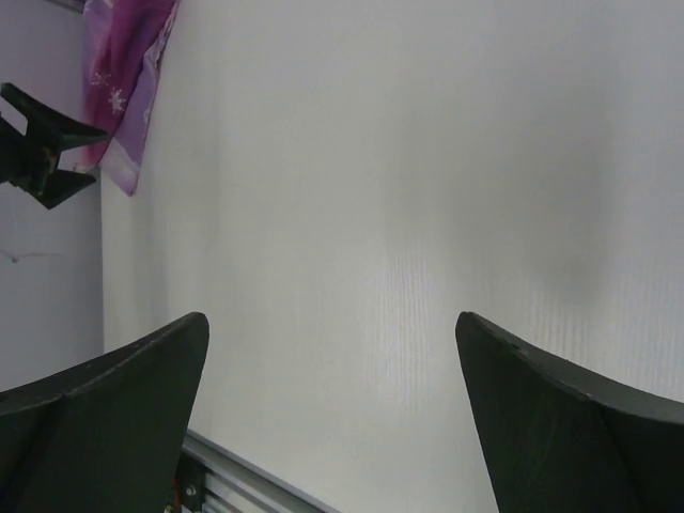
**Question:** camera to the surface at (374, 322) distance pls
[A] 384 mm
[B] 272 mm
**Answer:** A

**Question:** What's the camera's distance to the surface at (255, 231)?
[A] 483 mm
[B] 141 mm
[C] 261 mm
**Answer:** A

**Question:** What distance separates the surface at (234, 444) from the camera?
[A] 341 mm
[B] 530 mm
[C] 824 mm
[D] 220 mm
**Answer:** B

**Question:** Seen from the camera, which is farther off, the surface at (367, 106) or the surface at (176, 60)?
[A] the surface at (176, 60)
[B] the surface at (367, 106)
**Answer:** A

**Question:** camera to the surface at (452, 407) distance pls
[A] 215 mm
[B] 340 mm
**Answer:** B

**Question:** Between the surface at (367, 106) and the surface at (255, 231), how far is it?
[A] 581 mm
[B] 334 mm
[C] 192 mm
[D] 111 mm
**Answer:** C

